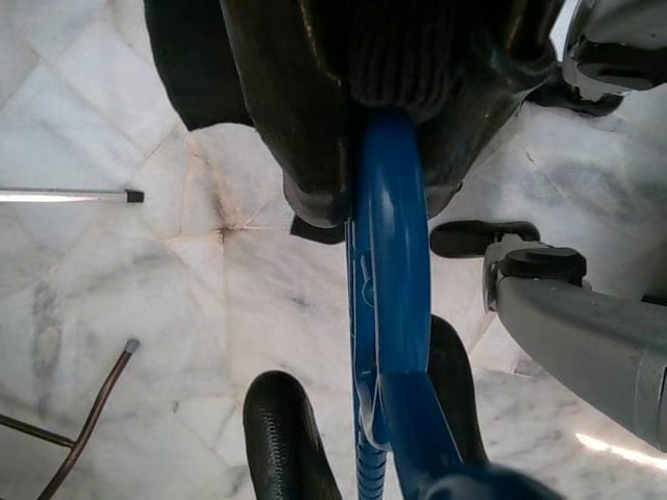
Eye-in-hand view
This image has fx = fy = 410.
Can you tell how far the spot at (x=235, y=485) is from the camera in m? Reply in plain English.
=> The range from the camera to the spot at (x=235, y=485) is 1.008m.
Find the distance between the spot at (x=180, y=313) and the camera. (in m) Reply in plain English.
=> Looking through the camera, the spot at (x=180, y=313) is about 0.906m away.
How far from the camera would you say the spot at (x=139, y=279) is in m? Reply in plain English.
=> By my estimate, the spot at (x=139, y=279) is 0.900m from the camera.
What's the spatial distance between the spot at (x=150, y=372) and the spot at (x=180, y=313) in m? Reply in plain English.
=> A string stretched from the spot at (x=150, y=372) to the spot at (x=180, y=313) would measure 0.177m.
